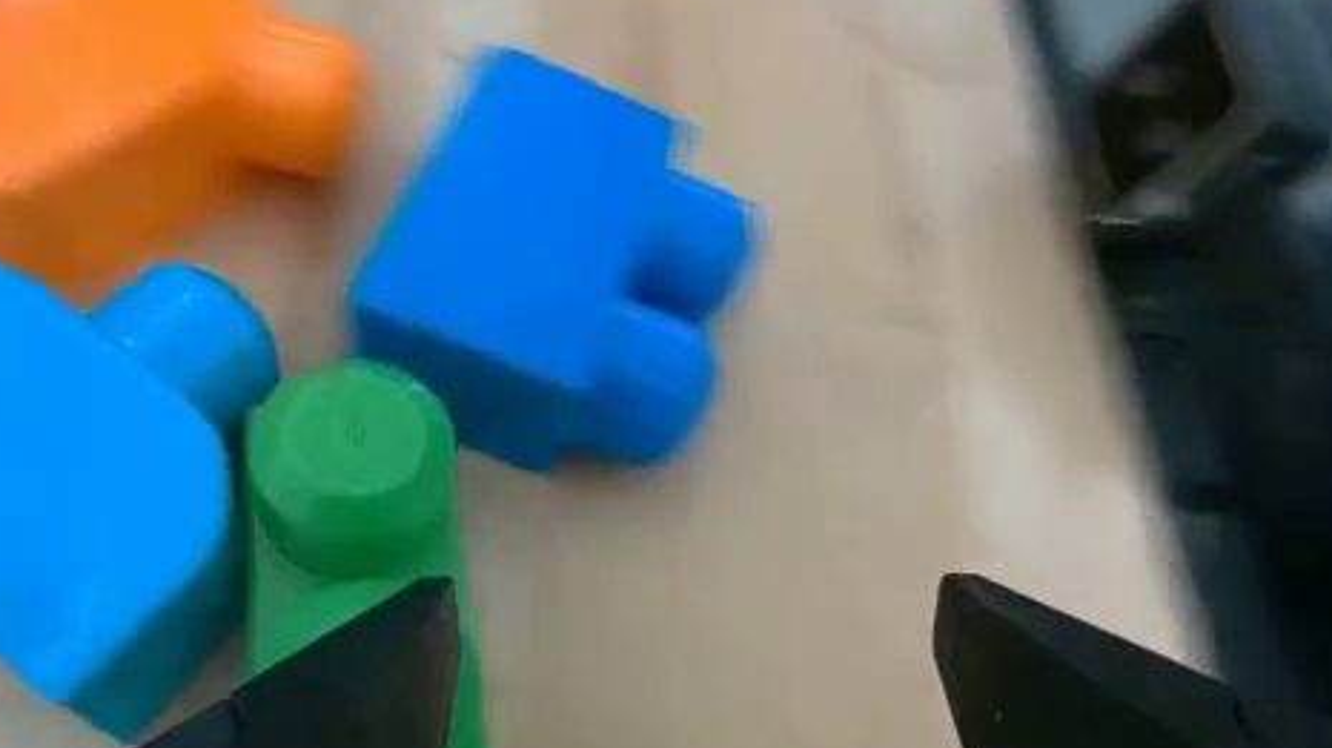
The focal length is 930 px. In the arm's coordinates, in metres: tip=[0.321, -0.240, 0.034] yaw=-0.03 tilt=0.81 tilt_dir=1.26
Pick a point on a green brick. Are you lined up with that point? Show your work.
Green brick: at (353, 480)
Where the gripper would land, going straight down: (598, 668)
Gap right in the image ≈ -0.040 m
Gap up in the image ≈ 0.012 m
Image right, in the arm's axes = (cos(yaw), sin(yaw)) = (cos(-0.03), sin(-0.03)) = (1.000, -0.030)
Image up, in the arm's axes = (-sin(yaw), cos(yaw)) = (0.030, 1.000)
Move = gap right × image right + gap up × image up = -0.040 × (1.000, -0.030) + 0.012 × (0.030, 1.000) = (-0.040, 0.013) m
Goal = tip + move = (0.321, -0.240) + (-0.040, 0.013) = (0.281, -0.227) m
Distance to move = √((-0.040)² + 0.013²) = 0.042 m
Lined up (within 0.02 m)? 0.042 ≥ 0.02, so no
